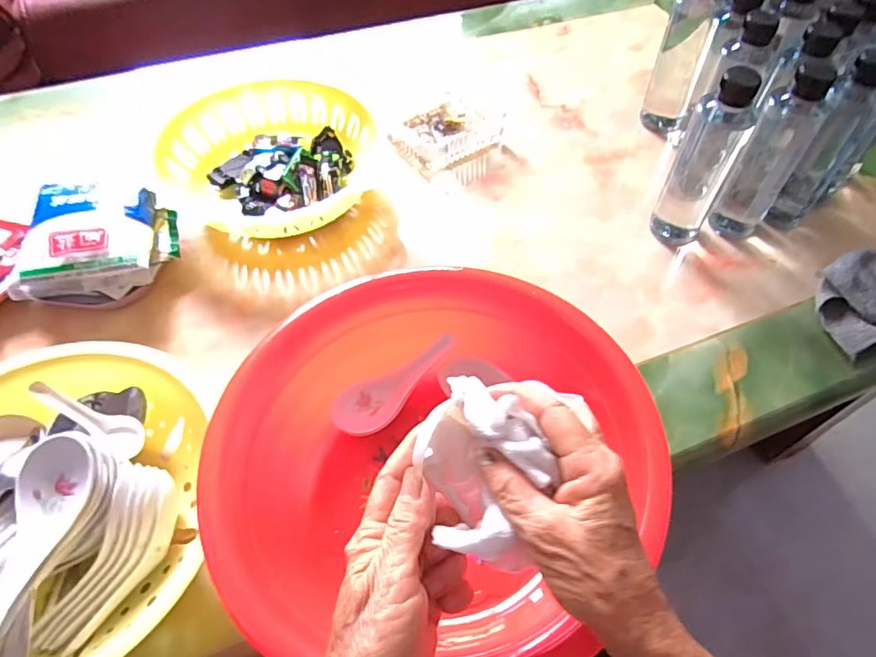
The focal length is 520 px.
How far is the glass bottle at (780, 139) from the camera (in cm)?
52.2
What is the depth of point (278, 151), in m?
0.558
